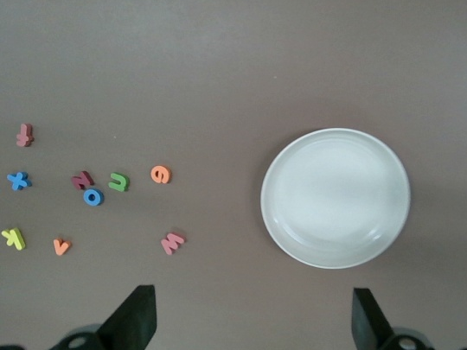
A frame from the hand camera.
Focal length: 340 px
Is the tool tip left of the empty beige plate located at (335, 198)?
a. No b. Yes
b.
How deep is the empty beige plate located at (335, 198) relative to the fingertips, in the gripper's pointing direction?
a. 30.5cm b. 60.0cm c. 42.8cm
a.
